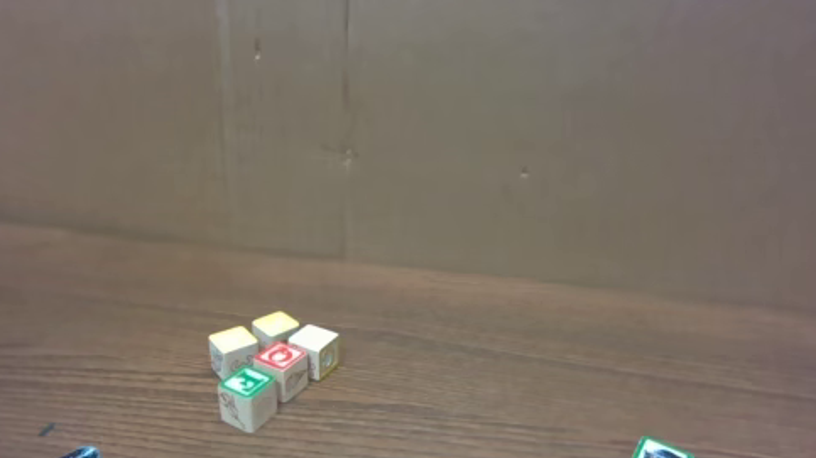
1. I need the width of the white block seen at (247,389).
3.8 centimeters.
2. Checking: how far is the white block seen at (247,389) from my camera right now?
37.4 centimeters.
